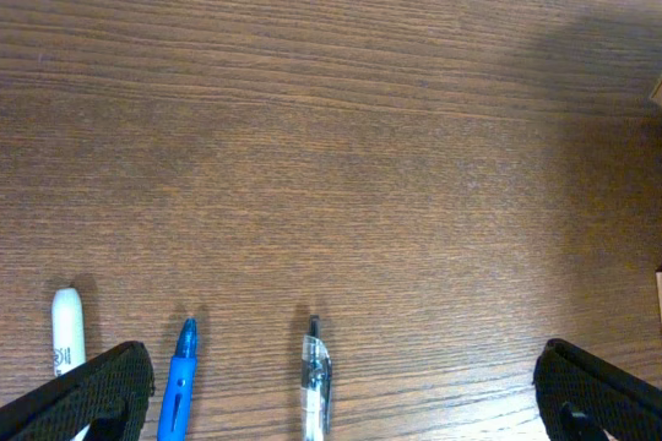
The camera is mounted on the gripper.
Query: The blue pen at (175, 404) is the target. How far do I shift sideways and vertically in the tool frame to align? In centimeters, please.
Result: Aligning the claw with the blue pen at (175, 404) in the gripper's own frame takes 7.5 centimeters left and 7.4 centimeters down.
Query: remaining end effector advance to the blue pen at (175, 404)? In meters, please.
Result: Looks like 0.048 meters.
